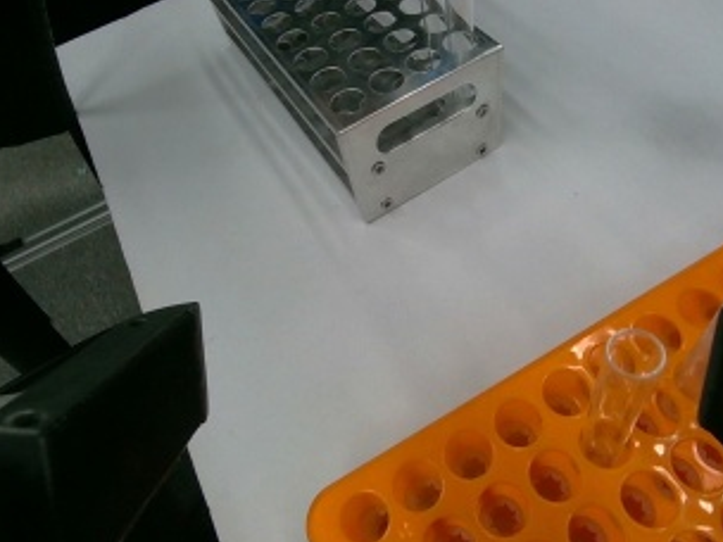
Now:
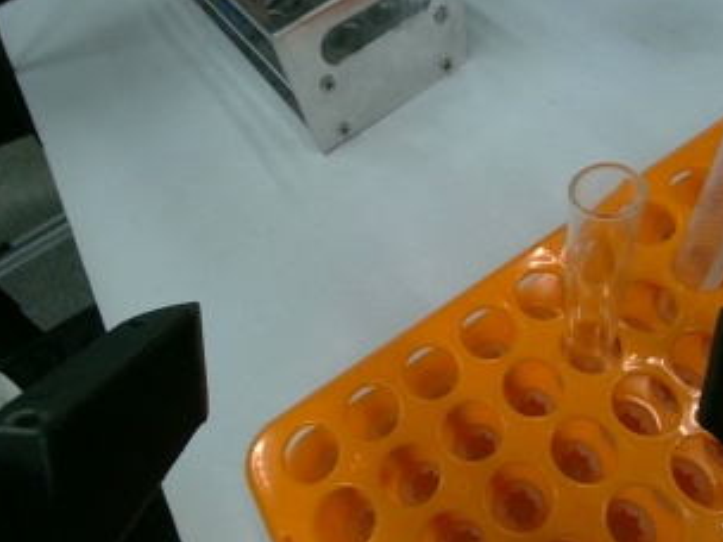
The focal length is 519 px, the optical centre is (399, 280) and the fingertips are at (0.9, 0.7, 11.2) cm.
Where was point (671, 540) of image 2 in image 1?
out of view
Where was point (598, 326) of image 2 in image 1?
[612, 429]
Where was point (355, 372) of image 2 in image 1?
[403, 448]
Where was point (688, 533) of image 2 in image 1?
out of view
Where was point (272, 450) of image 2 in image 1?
[330, 513]
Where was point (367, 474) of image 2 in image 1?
[413, 541]
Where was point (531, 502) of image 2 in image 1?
out of view
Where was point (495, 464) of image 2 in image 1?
out of view
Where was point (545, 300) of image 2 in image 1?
[569, 393]
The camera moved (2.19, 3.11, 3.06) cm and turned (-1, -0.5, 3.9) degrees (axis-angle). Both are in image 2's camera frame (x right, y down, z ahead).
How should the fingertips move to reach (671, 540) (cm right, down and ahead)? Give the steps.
Match in image 1: out of view, so can't triangulate
Depth ≈ 13.1 cm
Right of the camera ≈ 7.0 cm
Down from the camera ≈ 6.7 cm
From the fingertips = (right, down, depth) − fingertips = (7.0, 6.7, 13.1) − (0.9, 0.7, 11.2) = (6.1, 6.0, 1.9) cm
Would the fingertips close on that exact spot? no
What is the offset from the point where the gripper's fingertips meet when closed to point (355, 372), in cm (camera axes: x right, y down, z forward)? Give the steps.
Match in image 1: (403, 448)
Lens distortion: small
With the camera's turn undone = (403, 448) rotated by (1, 0.5, -3.9) degrees = (419, 437)
Parallax in y = 437 − 372 = 65 px
Pixels from centre = 437 − 280 = 157 px
Depth = (focal length × move down − pixels from centre × move ahead) / parallax = (519 × 3.11 − 157 × 3.06) / 65 = (1614.09 − 480.42) / 65 = 1133.67 / 65 = 17.4 cm
Right of the camera = (x − centre x) × depth / focal length = (355 − 399) × 17.4 / 519 = -1.5 cm
Down from the camera = (y − centre y) × depth / focal length = (372 − 280) × 17.4 / 519 = 3.1 cm
From the fingertips = (right, down, depth) − fingertips = (-1.5, 3.1, 17.4) − (0.9, 0.7, 11.2) = (-2.4, 2.4, 6.2) cm
Would the fingertips close on that exact spot? no
